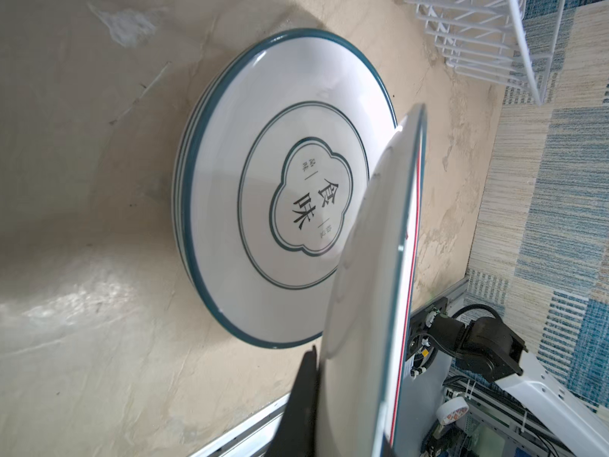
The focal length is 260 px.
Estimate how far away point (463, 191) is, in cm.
54.7
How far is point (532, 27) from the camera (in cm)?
65.0
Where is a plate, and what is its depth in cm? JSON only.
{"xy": [291, 124], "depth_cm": 17.3}
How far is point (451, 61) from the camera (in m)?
0.360
